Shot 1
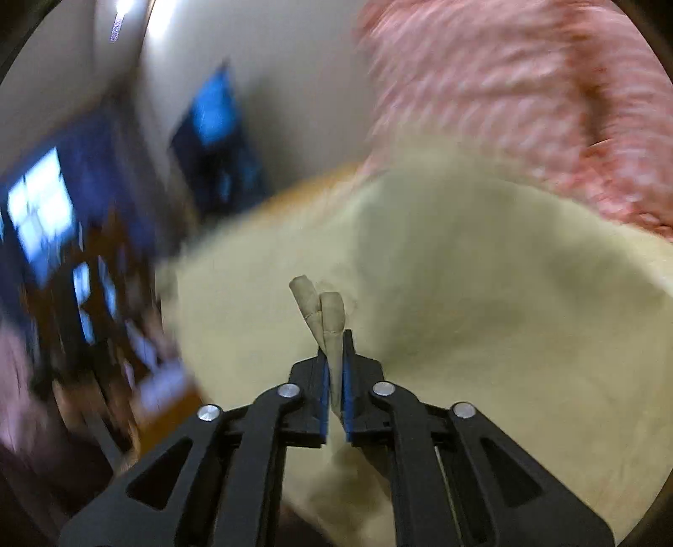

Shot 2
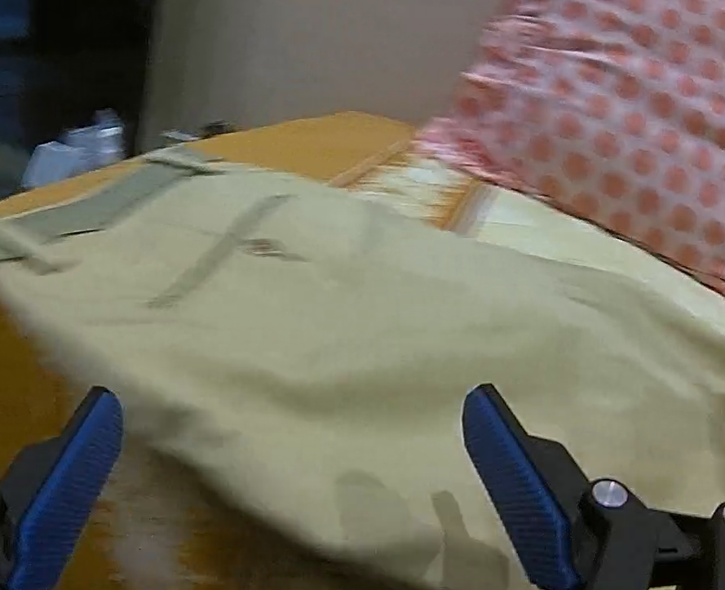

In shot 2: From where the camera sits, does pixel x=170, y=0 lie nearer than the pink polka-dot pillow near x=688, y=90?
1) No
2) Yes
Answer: 1)
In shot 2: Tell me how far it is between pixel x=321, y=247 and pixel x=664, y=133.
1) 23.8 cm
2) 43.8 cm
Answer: 2)
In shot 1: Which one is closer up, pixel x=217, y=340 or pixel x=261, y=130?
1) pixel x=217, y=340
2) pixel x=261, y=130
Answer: 1)
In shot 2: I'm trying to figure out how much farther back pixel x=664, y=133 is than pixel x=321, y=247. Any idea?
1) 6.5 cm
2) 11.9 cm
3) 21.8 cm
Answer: 3)
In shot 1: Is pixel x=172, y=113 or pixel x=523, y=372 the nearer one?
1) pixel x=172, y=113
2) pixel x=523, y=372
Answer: 2)
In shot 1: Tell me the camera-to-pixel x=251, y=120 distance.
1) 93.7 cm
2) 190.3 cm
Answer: 1)
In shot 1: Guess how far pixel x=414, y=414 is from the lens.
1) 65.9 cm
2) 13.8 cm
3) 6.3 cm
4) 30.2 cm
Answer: 3)
